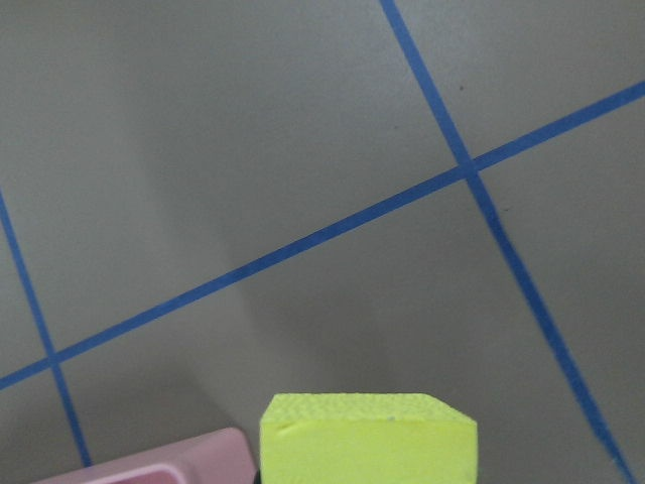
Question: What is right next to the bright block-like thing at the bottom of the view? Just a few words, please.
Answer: a pink bin-like object

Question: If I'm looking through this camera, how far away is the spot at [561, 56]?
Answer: 327 mm

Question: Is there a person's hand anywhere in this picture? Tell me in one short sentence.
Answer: No, there is no person's hand in view.

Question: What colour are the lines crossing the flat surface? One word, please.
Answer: Blue

